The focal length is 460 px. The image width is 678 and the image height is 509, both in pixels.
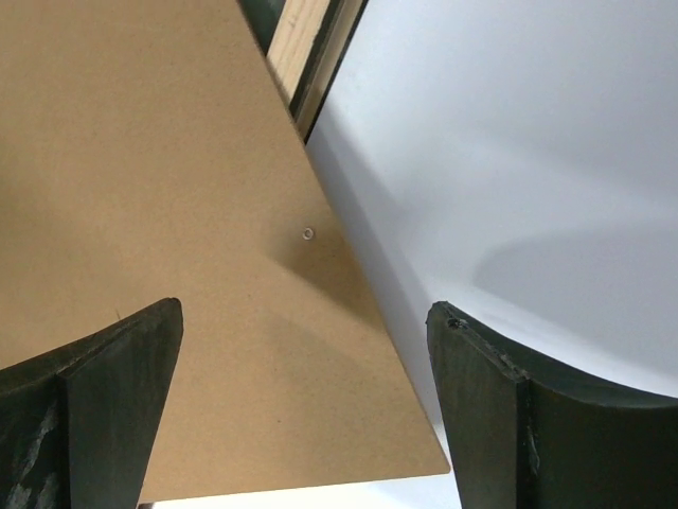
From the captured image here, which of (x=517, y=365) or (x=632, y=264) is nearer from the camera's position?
(x=517, y=365)

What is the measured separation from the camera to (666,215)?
0.15m

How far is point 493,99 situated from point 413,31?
0.117 feet

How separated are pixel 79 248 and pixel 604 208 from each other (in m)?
0.23

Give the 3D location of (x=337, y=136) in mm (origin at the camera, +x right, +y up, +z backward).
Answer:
(-1, 46, -178)

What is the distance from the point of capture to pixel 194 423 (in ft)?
0.71

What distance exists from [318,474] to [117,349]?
4.84 inches

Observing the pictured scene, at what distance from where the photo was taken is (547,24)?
14.2 cm

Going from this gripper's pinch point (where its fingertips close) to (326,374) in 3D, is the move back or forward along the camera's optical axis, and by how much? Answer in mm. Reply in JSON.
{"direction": "forward", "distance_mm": 30}

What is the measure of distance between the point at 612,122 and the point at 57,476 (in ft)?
0.55

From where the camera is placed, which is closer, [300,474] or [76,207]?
[300,474]

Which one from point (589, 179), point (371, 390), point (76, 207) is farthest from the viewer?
point (76, 207)

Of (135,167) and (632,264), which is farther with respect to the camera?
(135,167)

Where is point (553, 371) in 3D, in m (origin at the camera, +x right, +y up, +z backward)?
(0.040, -0.022, -0.088)

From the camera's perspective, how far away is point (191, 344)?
0.21 meters

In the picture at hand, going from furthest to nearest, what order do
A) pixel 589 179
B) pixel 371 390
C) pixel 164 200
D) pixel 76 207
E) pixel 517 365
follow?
pixel 76 207 > pixel 164 200 > pixel 371 390 > pixel 589 179 > pixel 517 365

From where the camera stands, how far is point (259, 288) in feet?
0.60

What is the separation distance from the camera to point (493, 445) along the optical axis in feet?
0.31

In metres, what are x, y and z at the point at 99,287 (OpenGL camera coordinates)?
(-0.123, -0.017, -0.230)

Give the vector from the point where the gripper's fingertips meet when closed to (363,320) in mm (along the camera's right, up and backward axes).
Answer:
(20, -6, -18)

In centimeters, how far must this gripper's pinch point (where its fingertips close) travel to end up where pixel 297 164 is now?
5.2

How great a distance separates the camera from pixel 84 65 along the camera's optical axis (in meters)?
0.20

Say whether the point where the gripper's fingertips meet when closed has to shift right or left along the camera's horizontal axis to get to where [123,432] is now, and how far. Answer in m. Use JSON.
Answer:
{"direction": "left", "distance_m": 0.039}

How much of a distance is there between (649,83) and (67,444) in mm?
174

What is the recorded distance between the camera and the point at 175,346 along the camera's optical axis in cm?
14.2

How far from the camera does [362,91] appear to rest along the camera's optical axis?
16.9cm

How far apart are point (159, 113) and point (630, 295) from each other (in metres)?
0.19
